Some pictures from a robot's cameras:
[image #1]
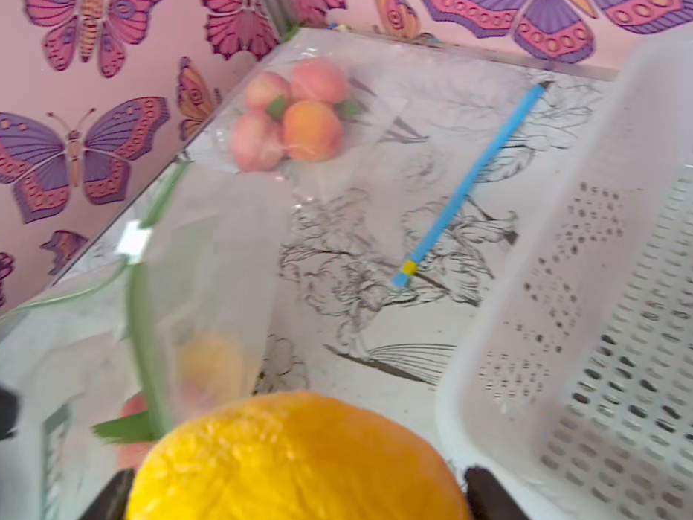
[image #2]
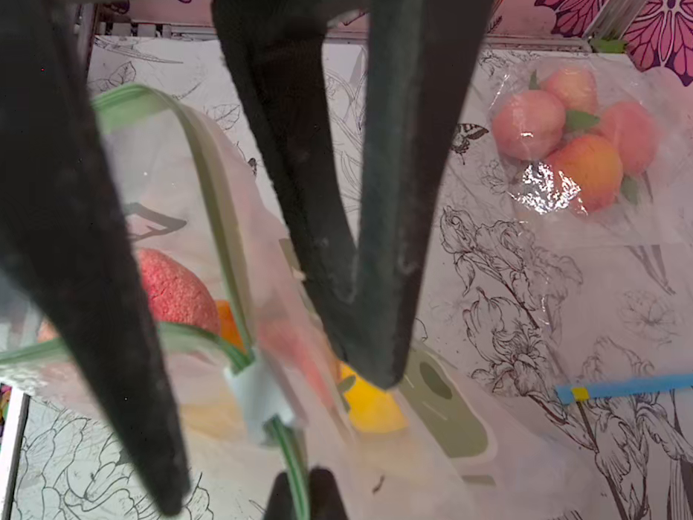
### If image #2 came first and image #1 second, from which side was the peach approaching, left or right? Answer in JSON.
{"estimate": "right"}

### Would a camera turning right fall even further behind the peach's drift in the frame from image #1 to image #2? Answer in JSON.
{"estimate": "no"}

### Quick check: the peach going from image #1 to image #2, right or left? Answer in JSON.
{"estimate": "right"}

